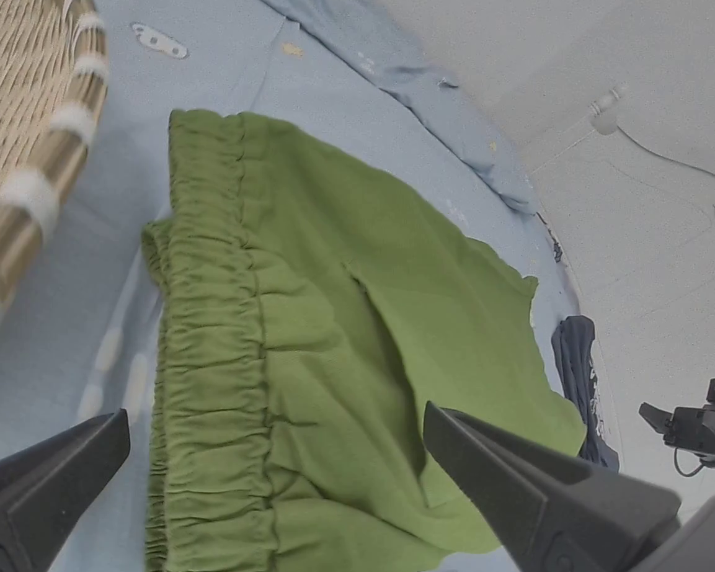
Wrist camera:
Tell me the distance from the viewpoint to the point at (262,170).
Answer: 5.5 inches.
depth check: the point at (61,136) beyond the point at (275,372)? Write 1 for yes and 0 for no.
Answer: 0
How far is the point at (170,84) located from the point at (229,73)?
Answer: 2.6 inches.
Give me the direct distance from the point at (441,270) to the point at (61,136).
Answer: 8.7 inches.
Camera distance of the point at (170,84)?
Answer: 6.4 inches.
